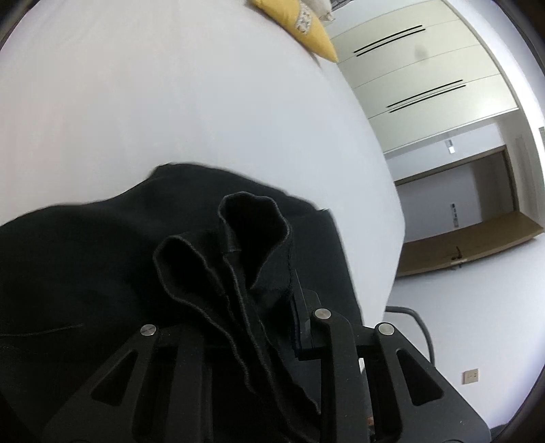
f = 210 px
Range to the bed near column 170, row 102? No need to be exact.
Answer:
174mm.
